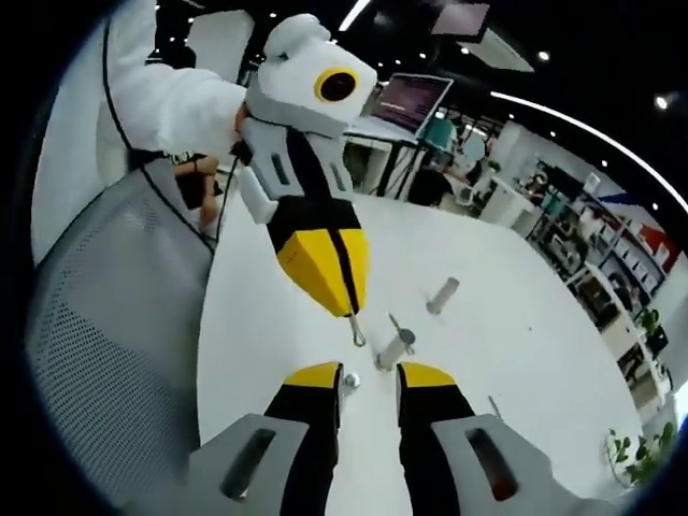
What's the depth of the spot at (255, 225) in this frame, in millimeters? 373
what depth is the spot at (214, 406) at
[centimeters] 15.3
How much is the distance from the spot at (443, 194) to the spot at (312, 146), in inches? 95.1
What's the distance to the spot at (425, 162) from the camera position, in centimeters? 229.0
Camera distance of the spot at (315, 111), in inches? 4.7
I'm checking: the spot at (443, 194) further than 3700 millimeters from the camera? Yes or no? no
